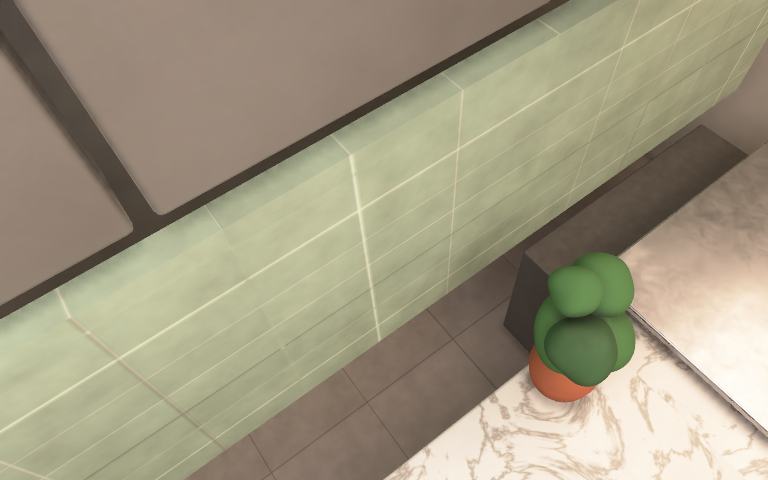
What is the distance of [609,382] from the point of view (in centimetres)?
175.5

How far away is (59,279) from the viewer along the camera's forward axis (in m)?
2.122

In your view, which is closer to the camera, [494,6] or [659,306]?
[494,6]

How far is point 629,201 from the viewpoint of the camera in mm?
2363

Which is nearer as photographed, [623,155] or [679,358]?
[679,358]

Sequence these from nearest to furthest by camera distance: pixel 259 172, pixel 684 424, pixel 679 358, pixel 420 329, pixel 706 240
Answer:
pixel 684 424
pixel 679 358
pixel 706 240
pixel 259 172
pixel 420 329

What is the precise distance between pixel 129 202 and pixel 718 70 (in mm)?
2192

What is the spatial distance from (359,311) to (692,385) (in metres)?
1.044

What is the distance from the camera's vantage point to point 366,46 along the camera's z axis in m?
1.013

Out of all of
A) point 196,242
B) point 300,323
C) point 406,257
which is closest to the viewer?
point 196,242

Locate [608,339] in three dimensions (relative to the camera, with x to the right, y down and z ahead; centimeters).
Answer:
(53.6, 23.8, 136.4)

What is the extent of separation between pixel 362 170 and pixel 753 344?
1.390 meters

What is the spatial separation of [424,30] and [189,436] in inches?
45.39

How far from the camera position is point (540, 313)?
152.6cm

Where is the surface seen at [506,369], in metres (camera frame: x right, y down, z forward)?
(0.584, 0.617, 2.722)

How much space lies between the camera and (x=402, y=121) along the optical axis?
113.8 centimetres

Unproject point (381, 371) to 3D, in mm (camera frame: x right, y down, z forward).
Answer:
(-12, 633, 2750)

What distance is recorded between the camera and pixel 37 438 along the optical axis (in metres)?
1.102

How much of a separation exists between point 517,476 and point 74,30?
59.58 inches

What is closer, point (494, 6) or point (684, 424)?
point (494, 6)

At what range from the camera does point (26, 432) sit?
3.507 feet

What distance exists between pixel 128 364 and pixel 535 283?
1641 millimetres

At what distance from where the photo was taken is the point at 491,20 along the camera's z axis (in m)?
1.178
